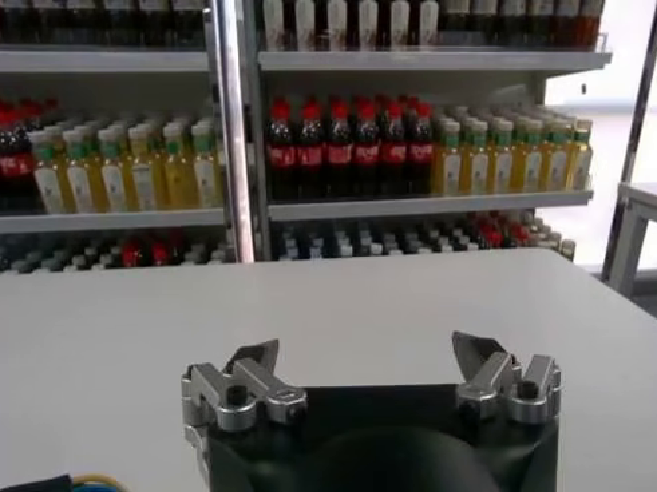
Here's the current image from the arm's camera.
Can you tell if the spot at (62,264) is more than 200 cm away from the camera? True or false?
False

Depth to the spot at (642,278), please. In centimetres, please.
Close to 201.6 cm.

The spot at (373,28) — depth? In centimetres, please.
104.2 cm from the camera.

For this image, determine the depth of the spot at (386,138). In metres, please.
The camera is 1.105 m from the spot at (386,138).

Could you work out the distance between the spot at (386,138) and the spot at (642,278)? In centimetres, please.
My estimate is 170.8 cm.

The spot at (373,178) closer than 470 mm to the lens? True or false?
False

